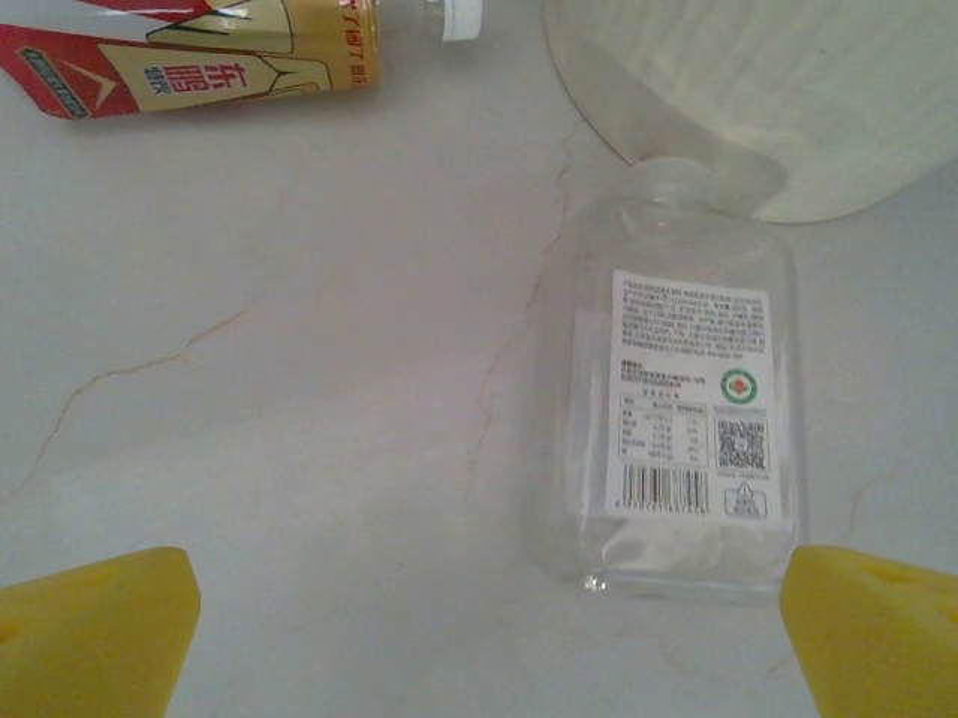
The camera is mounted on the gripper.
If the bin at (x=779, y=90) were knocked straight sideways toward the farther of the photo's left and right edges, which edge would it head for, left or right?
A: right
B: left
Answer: B: left
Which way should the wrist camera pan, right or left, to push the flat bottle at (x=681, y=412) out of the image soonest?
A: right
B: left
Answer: B: left
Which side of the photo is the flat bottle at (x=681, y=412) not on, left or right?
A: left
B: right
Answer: A: left
